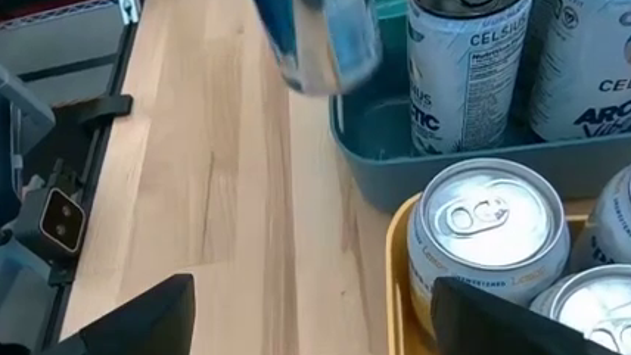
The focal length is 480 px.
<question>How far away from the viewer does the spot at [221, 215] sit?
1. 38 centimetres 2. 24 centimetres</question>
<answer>1.</answer>
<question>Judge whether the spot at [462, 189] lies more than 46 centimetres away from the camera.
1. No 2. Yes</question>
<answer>1.</answer>
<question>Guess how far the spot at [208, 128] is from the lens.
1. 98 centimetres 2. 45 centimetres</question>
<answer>2.</answer>
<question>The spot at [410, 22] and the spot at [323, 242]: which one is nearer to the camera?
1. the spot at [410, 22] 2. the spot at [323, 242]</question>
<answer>1.</answer>
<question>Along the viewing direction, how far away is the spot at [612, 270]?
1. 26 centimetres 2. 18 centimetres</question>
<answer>2.</answer>
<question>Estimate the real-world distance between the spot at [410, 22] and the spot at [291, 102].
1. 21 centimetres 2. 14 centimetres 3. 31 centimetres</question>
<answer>1.</answer>
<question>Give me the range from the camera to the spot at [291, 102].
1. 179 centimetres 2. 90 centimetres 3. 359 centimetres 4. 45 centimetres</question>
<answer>4.</answer>
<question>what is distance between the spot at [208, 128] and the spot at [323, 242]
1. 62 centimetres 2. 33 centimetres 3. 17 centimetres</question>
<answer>3.</answer>
